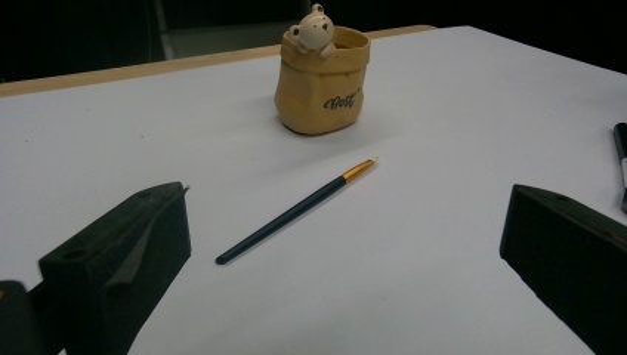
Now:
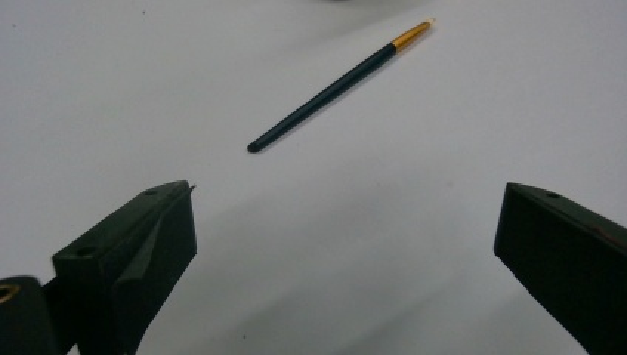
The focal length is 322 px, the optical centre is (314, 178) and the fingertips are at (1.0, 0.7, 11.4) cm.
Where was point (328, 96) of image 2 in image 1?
[288, 217]
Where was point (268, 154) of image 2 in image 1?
[233, 266]
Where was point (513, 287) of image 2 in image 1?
out of view
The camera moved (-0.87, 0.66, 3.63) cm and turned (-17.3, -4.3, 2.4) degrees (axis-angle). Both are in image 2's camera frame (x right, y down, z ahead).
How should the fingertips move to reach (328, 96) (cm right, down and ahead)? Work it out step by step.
In image 1: (288, 217)
Lens distortion: small
With the camera's turn undone = (288, 217) rotated by (17.3, 4.3, -2.4) degrees = (312, 120)
Disparity in y = 120 - 96 = 24 px
Pixels from centre = 120 - 178 = -58 px
Depth = (focal length * move down - pixels from centre * move ahead) / disparity = (322 * 0.66 - (-58) * 3.63) / 24 = (212.52 - (-210.54)) / 24 = 423.06 / 24 = 17.6 cm
Right of the camera = (x - centre x) * depth / focal length = (328 - 314) * 17.6 / 322 = 0.8 cm
Down from the camera = (y - centre y) * depth / focal length = (96 - 178) * 17.6 / 322 = -4.5 cm
From the fingertips = (right, down, depth) - fingertips = (0.8, -4.5, 17.6) - (1.0, 0.7, 11.4) = (-0.2, -5.2, 6.2) cm
Between the fingers? no
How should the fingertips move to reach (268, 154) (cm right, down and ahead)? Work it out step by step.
In image 1: (233, 266)
Lens distortion: small
With the camera's turn undone = (233, 266) rotated by (17.3, 4.3, -2.4) degrees = (262, 169)
Disparity in y = 169 - 154 = 15 px
Pixels from centre = 169 - 178 = -9 px
Depth = (focal length * move down - pixels from centre * move ahead) / disparity = (322 * 0.66 - (-9) * 3.63) / 15 = (212.52 - (-32.67)) / 15 = 245.19 / 15 = 16.3 cm
Right of the camera = (x - centre x) * depth / focal length = (268 - 314) * 16.3 / 322 = -2.3 cm
Down from the camera = (y - centre y) * depth / focal length = (154 - 178) * 16.3 / 322 = -1.2 cm
From the fingertips = (right, down, depth) - fingertips = (-2.3, -1.2, 16.3) - (1.0, 0.7, 11.4) = (-3.3, -1.9, 4.9) cm
Between the fingers? no
